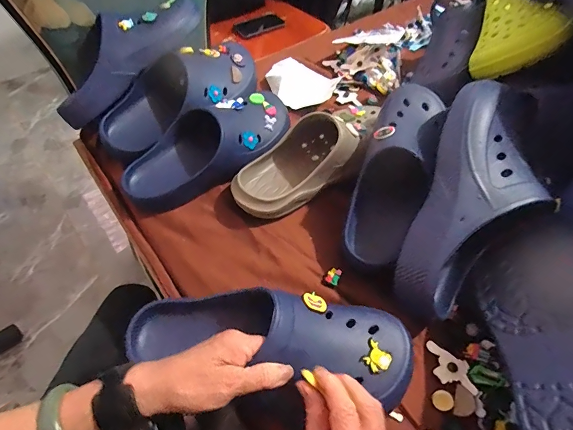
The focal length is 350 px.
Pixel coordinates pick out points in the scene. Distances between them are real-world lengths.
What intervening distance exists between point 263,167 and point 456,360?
339 millimetres

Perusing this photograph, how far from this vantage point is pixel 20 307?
0.987 meters

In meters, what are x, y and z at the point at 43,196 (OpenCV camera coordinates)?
(-0.866, -0.067, 1.179)

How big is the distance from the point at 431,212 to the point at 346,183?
0.154 meters

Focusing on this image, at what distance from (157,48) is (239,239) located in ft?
1.101

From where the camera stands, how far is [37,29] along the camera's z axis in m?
0.508

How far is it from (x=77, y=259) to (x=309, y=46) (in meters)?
0.930

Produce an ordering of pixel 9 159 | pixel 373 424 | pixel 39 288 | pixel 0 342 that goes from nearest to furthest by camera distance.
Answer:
pixel 373 424 → pixel 0 342 → pixel 39 288 → pixel 9 159

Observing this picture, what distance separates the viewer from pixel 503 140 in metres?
0.415

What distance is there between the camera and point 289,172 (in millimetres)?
553

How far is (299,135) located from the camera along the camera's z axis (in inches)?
22.61

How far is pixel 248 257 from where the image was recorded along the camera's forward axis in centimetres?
46.9

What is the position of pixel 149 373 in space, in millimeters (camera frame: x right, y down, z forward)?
(-116, 134, 290)

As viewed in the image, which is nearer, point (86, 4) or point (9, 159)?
point (86, 4)

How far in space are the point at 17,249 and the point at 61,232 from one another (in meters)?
0.144

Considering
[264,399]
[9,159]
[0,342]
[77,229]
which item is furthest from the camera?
[9,159]

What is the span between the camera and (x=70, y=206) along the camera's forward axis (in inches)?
46.27

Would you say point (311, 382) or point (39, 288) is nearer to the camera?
point (311, 382)

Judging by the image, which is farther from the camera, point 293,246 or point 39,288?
point 39,288

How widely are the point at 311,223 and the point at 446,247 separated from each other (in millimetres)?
179

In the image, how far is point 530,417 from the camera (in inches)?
12.01

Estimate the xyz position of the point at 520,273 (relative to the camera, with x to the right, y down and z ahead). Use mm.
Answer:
(236, 60, 388)

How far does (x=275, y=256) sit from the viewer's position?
1.541 ft
